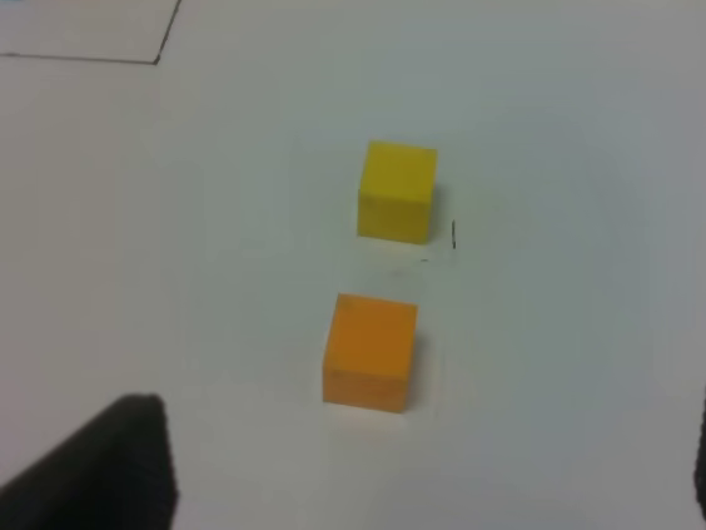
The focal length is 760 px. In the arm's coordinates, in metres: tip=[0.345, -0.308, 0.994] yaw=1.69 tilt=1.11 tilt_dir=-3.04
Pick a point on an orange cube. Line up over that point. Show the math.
Orange cube: pixel (369, 350)
Where the gripper would land: below the picture
Offset right in the picture ≈ -0.003 m
Offset up in the picture ≈ 0.139 m
Picture right, in the arm's axes = (cos(yaw), sin(yaw)) = (cos(1.69), sin(1.69)) = (-0.119, 0.993)
Picture up, in the arm's axes = (-sin(yaw), cos(yaw)) = (-0.993, -0.119)
Move = offset right × picture right + offset up × picture up = -0.003 × (-0.119, 0.993) + 0.139 × (-0.993, -0.119) = (-0.138, -0.020) m
Goal = tip + move = (0.345, -0.308) + (-0.138, -0.020) = (0.207, -0.328) m
Distance to move = √((-0.138)² + (-0.020)²) = 0.139 m
Lined up already (within 0.02 m)? 0.139 ≥ 0.02, so no
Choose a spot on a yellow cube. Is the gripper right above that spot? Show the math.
Yellow cube: pixel (397, 191)
Where the gripper would land: below the picture
Offset right in the picture ≈ 0.010 m
Offset up in the picture ≈ 0.238 m
Picture right, in the arm's axes = (cos(yaw), sin(yaw)) = (cos(1.69), sin(1.69)) = (-0.119, 0.993)
Picture up, in the arm's axes = (-sin(yaw), cos(yaw)) = (-0.993, -0.119)
Move = offset right × picture right + offset up × picture up = 0.010 × (-0.119, 0.993) + 0.238 × (-0.993, -0.119) = (-0.238, -0.018) m
Goal = tip + move = (0.345, -0.308) + (-0.238, -0.018) = (0.107, -0.326) m
Distance to move = √((-0.238)² + (-0.018)²) = 0.239 m
Lined up (within 0.02 m)? 0.239 ≥ 0.02, so no
